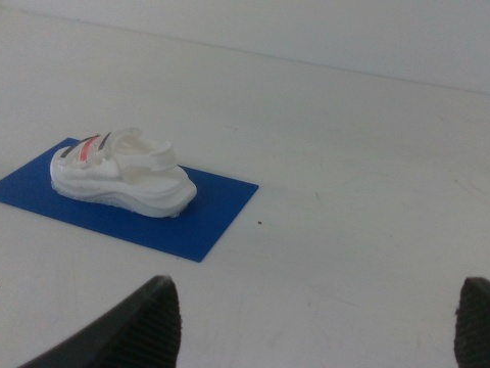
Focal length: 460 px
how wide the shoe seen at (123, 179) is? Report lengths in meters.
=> 0.060
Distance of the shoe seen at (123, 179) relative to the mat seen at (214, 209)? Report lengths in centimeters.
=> 7.1
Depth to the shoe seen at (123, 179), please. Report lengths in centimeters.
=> 33.6
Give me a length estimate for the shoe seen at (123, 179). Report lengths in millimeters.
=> 115
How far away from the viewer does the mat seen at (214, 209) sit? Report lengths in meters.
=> 0.364
